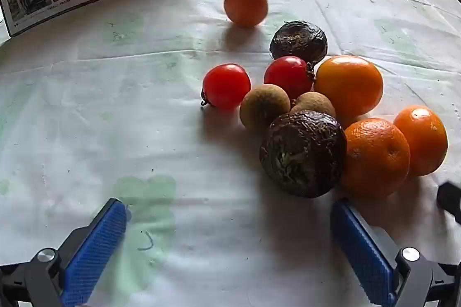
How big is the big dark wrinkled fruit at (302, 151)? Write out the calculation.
True size: about 3.7 cm
Opposite edges: (289, 193), (316, 112)
Size in the image = sqrt((316 - 289)^2 + (193 - 112)^2) = 85 px
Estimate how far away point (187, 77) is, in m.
0.17
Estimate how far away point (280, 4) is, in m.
0.24
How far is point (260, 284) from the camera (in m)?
0.09
